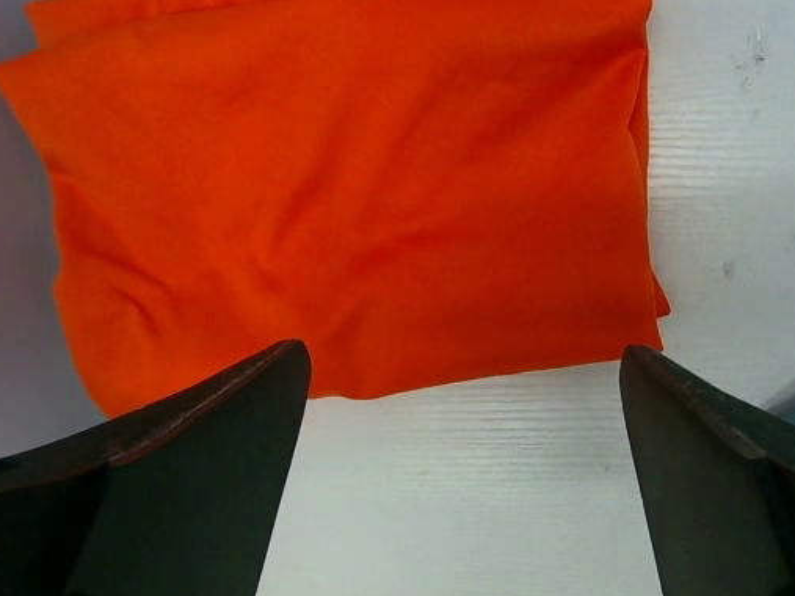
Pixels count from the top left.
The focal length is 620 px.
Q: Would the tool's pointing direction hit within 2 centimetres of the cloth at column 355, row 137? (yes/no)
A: no
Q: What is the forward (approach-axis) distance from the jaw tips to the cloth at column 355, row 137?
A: 11.6 centimetres
